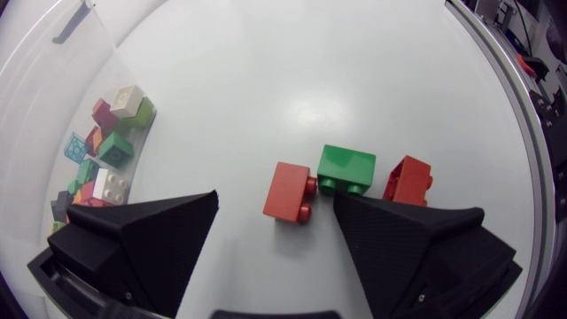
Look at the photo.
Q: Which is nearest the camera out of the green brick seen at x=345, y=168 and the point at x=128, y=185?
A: The green brick seen at x=345, y=168
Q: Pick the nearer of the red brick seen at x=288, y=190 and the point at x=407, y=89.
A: The red brick seen at x=288, y=190
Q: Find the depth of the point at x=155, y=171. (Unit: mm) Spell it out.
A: One hundred seventy-two millimetres
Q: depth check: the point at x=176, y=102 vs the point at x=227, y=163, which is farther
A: The point at x=176, y=102
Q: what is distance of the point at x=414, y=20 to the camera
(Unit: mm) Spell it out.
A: Two hundred three millimetres
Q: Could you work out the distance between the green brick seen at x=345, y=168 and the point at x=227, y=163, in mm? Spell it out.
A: Ninety-five millimetres
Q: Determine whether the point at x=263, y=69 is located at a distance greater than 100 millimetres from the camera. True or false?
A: True
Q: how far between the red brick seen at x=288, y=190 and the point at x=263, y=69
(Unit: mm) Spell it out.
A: One hundred forty-one millimetres
